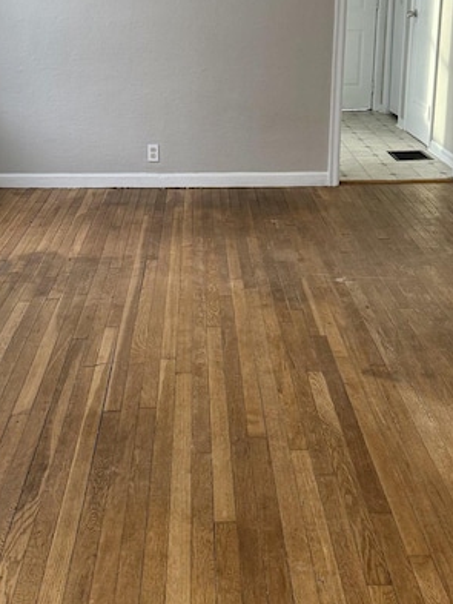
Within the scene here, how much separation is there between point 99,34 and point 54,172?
1.01 metres

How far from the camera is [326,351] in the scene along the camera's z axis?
3.44m

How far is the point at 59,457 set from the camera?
8.90ft

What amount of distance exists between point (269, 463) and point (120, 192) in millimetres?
3445

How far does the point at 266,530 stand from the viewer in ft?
7.80

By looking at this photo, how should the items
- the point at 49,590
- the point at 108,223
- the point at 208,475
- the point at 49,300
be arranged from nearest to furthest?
the point at 49,590 < the point at 208,475 < the point at 49,300 < the point at 108,223

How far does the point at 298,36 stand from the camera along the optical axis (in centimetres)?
559

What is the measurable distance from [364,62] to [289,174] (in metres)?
3.32

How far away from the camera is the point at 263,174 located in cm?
591

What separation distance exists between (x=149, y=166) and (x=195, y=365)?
2857 mm

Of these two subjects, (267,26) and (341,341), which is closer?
(341,341)

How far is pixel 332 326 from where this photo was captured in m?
3.67

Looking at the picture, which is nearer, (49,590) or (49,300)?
(49,590)

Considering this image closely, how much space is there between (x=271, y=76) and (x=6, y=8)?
183cm

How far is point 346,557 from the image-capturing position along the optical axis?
2284 millimetres

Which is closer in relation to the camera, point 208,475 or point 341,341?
point 208,475

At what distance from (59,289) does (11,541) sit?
190 cm

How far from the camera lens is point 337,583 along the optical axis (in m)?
2.19

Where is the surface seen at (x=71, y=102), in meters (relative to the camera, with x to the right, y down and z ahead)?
(-1.06, -1.37, 5.71)

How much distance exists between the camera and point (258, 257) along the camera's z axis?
4.51 m

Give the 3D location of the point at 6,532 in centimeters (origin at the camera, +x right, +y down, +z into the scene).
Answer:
(-60, 62, 236)

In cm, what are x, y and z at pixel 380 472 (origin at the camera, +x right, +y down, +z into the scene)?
(46, 51, 265)

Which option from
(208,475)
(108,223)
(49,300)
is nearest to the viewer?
(208,475)
